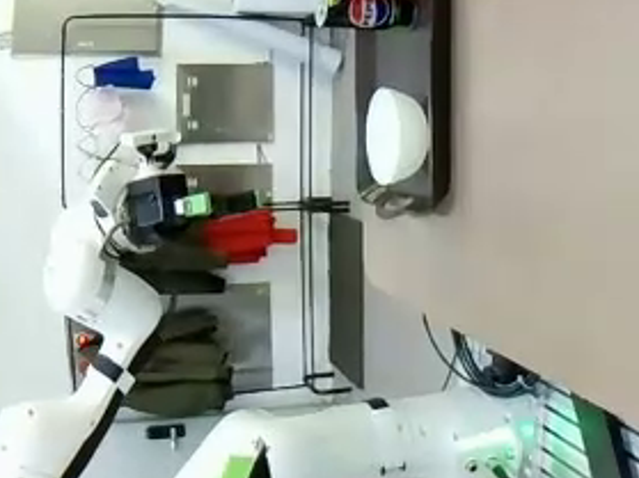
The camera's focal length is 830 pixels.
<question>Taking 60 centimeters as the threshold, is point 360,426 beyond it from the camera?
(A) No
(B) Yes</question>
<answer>B</answer>
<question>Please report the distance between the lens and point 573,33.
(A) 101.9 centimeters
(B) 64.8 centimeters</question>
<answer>B</answer>
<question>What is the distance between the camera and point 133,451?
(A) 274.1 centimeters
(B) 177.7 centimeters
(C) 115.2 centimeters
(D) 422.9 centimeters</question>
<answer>D</answer>
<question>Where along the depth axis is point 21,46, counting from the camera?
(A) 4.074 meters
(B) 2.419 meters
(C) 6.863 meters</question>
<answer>A</answer>
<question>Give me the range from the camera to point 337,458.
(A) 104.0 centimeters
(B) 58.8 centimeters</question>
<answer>A</answer>
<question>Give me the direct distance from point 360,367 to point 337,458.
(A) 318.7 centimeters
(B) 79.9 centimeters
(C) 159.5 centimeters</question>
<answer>A</answer>
